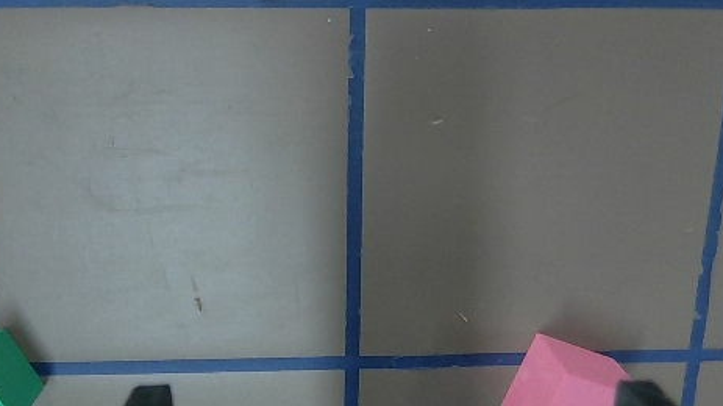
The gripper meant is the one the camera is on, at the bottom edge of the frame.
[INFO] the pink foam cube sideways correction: 115 mm right
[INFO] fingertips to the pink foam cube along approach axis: 267 mm
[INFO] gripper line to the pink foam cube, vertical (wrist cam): 131 mm down
